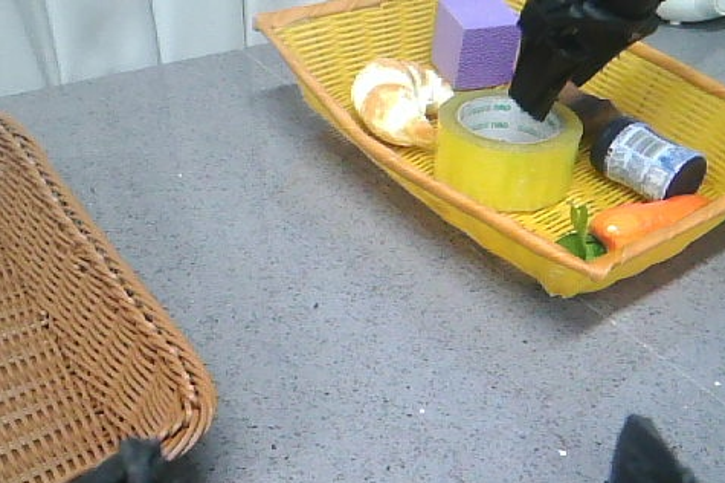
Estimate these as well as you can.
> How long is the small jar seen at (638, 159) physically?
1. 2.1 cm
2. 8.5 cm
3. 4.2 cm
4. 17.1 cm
2
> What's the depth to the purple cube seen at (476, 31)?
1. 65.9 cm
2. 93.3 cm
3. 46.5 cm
1
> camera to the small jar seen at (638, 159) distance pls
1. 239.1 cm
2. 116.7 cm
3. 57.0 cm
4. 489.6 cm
3
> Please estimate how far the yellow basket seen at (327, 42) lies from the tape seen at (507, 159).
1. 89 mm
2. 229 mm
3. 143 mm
2
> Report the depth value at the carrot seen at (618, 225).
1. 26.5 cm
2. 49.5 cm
2
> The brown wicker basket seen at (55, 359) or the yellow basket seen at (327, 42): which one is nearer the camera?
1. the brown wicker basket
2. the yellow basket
1
